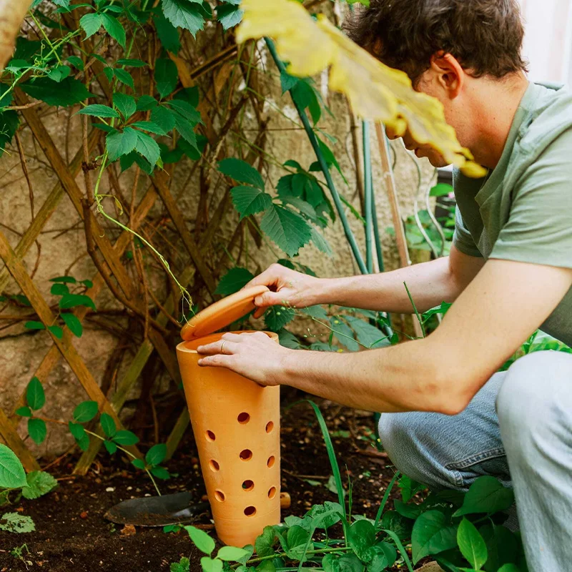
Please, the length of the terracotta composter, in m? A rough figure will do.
0.4 m
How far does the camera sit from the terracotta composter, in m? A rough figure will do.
1.5 m
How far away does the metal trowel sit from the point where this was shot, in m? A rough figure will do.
1.6 m
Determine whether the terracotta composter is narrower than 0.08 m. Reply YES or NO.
NO
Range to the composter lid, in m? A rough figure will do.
1.5 m
